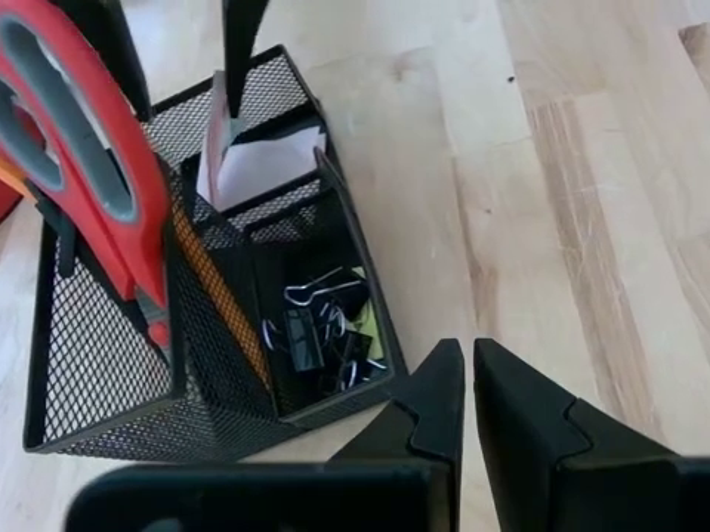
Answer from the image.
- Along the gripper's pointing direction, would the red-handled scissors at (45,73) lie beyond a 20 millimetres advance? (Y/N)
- Y
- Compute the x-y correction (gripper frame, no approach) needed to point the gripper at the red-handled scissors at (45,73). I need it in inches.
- left: 4.6 inches and up: 2.5 inches
